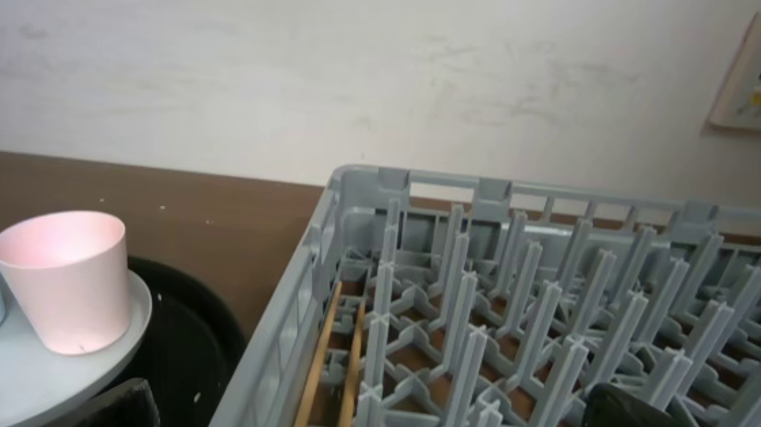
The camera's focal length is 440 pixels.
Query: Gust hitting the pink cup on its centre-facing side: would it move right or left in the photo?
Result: Left.
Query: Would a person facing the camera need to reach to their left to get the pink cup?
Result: No.
